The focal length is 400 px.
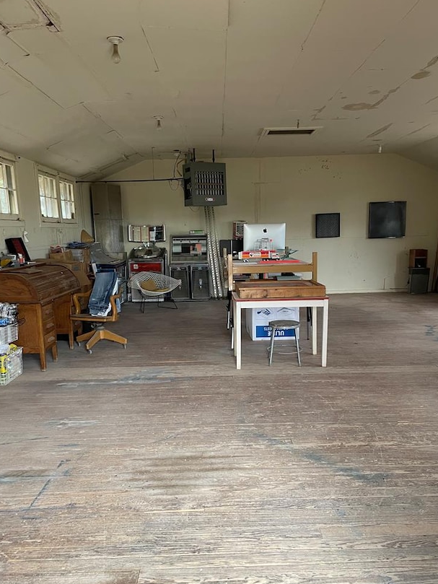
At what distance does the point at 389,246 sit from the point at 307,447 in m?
6.88

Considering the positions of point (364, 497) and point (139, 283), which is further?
point (139, 283)

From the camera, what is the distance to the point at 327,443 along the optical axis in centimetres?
261

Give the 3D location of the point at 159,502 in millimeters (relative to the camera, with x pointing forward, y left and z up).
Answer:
(2084, 310, -1107)

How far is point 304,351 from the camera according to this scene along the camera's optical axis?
463cm

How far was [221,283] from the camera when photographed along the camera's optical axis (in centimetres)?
826

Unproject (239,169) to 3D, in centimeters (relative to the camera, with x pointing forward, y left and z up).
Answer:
(826, -42, 252)

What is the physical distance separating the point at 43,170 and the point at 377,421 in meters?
5.56

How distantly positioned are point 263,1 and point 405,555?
326cm

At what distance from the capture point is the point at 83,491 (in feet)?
7.16

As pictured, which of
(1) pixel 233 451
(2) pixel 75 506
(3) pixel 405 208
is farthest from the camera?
(3) pixel 405 208

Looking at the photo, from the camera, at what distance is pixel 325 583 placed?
1.60 m

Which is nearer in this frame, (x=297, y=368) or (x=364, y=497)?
(x=364, y=497)

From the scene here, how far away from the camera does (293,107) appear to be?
4.97 m

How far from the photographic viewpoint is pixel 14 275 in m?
4.07

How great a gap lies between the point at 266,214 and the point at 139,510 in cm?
701

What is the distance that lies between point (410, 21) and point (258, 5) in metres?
1.16

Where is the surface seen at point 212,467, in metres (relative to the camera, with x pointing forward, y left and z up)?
(2.38, 0.04, -1.05)

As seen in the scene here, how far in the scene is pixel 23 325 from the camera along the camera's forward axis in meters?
4.12

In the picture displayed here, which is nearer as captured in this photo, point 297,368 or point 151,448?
point 151,448

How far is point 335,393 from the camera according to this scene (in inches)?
134

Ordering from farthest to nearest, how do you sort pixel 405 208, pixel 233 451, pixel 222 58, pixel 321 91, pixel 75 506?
pixel 405 208
pixel 321 91
pixel 222 58
pixel 233 451
pixel 75 506

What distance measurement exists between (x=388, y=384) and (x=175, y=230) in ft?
19.1
